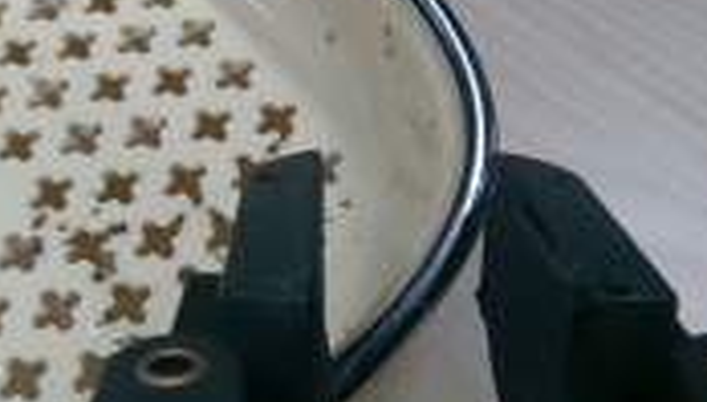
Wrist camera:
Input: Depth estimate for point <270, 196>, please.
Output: 9.6 cm
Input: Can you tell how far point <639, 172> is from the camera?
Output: 25.8 cm
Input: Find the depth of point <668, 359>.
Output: 7.4 cm
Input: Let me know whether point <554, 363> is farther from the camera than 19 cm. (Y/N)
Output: N
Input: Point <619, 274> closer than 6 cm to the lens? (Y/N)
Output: N
